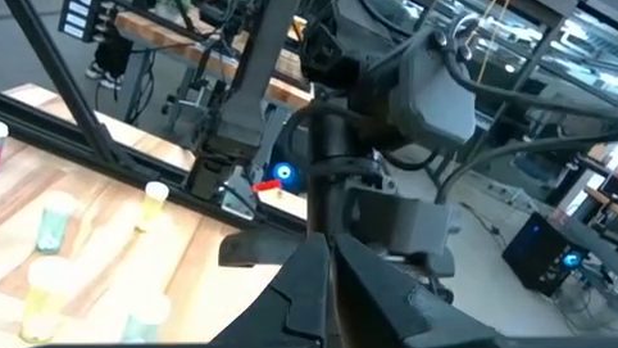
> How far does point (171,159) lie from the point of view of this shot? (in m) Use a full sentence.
Point (171,159) has a depth from the camera of 0.701 m.
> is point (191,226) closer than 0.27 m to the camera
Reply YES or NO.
NO.
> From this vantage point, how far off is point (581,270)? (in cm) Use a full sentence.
Seen from the camera, point (581,270) lies at a depth of 319.0 cm.
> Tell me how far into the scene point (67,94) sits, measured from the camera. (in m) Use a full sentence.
Relative to the camera, point (67,94) sits at a depth of 0.542 m.
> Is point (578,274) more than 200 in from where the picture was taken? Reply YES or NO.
NO.
